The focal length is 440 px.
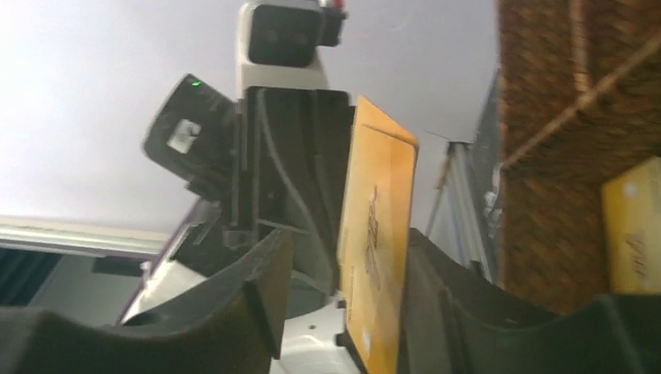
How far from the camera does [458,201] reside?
643 millimetres

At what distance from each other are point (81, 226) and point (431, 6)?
76.4 cm

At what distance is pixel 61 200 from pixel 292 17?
0.769m

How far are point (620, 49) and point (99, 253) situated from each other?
91.0cm

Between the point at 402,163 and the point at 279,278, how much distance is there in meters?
0.049

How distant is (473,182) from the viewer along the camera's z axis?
1.918ft

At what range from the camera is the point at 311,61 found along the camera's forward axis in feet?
0.913

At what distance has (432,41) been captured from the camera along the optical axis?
22.57 inches

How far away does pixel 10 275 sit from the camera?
2.815 metres

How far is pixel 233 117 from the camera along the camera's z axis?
327mm

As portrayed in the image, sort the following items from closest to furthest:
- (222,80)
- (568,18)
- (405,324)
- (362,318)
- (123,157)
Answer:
(405,324)
(362,318)
(568,18)
(222,80)
(123,157)

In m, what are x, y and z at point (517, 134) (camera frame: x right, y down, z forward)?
(0.117, -0.033, 0.270)

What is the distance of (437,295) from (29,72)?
2.519ft

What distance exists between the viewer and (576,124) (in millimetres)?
195

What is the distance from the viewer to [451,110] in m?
0.642

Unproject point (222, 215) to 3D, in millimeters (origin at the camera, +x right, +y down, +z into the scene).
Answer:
(-82, 22, 343)

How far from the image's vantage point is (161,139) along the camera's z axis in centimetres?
32.2

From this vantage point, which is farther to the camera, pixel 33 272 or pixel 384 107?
pixel 33 272

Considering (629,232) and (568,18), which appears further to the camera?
(568,18)

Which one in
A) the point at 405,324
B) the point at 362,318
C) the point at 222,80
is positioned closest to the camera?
the point at 405,324

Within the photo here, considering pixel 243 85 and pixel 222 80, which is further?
pixel 222 80

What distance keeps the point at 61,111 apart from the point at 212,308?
758mm

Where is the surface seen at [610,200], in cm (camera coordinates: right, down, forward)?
(16.9, 0.8, 25.6)
